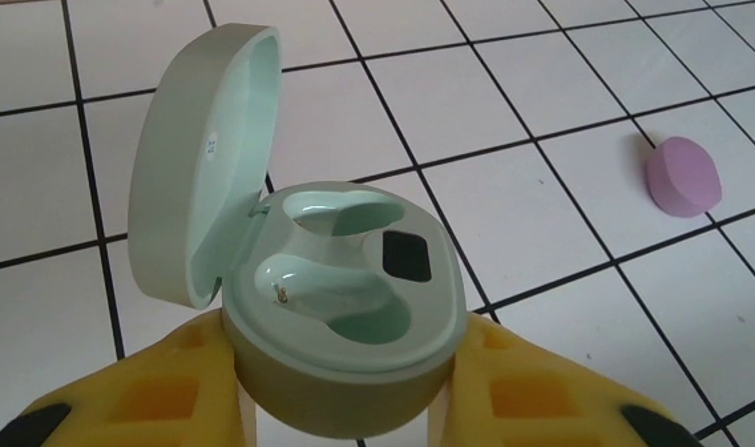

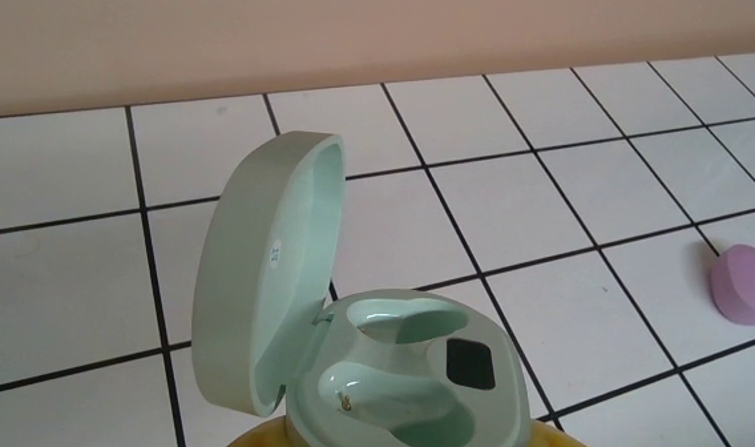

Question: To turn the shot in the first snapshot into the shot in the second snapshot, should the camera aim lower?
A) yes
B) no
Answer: B) no

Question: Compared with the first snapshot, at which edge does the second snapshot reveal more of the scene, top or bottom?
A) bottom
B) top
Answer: B) top

